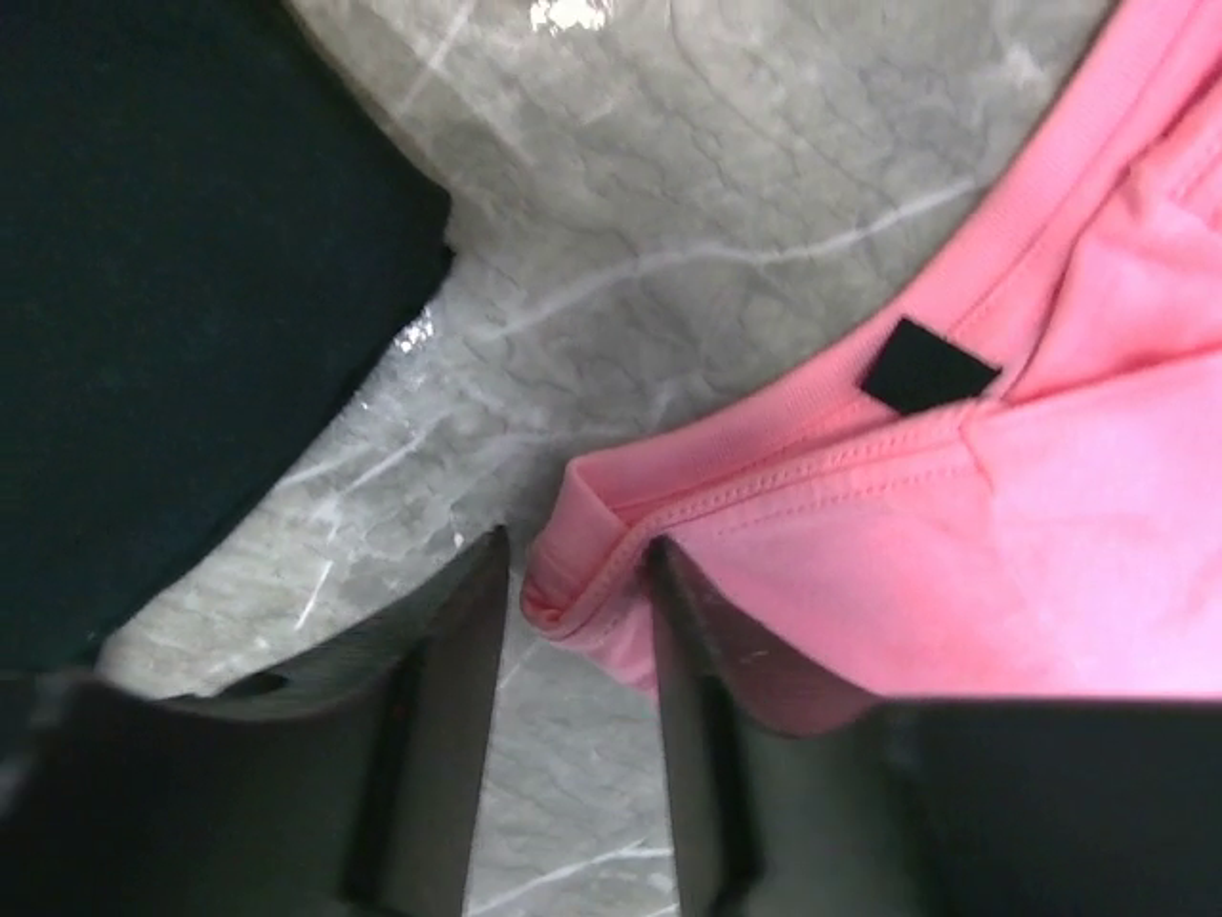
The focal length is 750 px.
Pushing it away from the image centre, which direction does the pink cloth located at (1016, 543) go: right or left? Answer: right
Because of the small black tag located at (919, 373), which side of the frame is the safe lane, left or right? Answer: left
